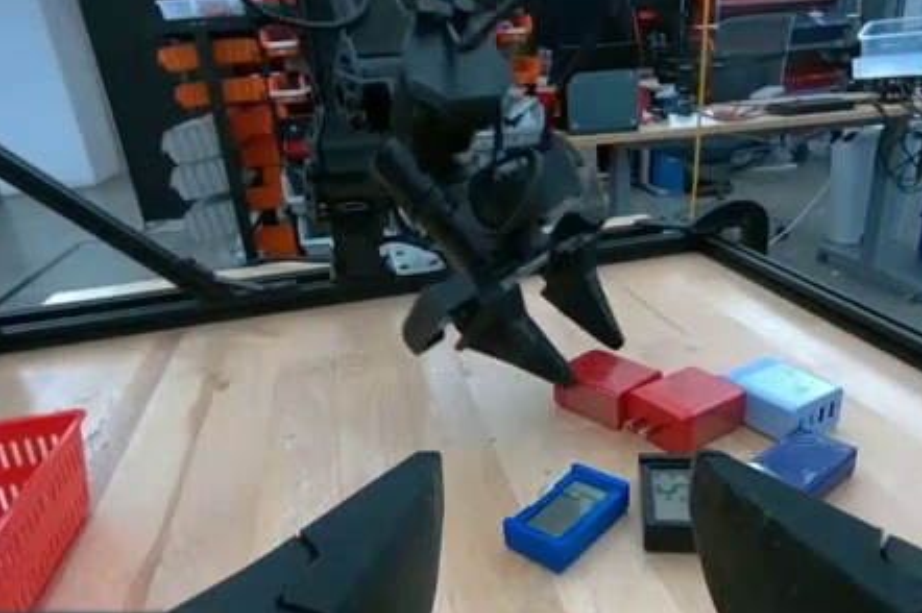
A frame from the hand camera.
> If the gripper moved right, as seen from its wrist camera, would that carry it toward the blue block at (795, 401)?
Yes.
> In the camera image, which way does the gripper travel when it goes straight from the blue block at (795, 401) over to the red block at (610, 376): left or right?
Left.
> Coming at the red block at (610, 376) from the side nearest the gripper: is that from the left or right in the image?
Left.
